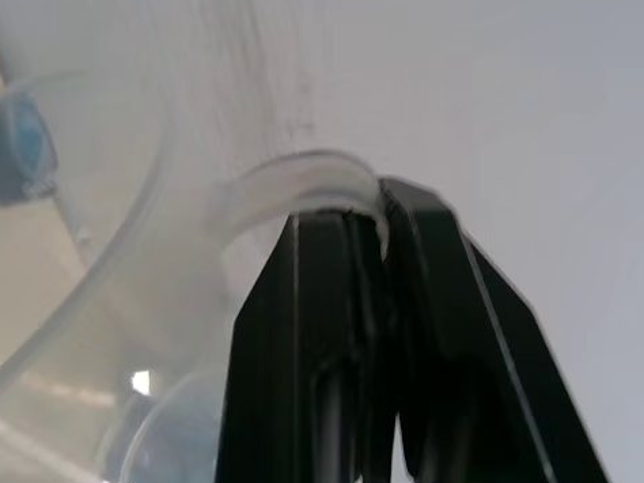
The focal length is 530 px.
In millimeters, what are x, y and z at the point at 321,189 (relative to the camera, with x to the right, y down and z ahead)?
(0, -8, 85)

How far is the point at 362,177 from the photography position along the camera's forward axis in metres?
0.086

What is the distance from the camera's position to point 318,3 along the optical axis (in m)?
0.496

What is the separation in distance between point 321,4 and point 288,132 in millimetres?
144

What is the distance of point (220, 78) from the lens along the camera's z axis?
0.572m

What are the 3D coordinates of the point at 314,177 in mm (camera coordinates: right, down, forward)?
(-1, -11, 88)

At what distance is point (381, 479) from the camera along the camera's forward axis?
7.4cm

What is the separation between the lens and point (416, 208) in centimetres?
7.4

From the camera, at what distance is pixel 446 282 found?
6.6 centimetres

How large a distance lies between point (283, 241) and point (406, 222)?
0.055ft

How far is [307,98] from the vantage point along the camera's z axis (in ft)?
1.843

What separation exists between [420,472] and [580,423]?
20mm

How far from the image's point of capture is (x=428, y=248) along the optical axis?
0.069 meters

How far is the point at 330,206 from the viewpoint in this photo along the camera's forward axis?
0.266 ft

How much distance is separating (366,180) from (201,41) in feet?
1.737

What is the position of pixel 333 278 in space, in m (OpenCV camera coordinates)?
(0.001, 0.004, 0.067)

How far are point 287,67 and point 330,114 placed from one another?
6.7 centimetres
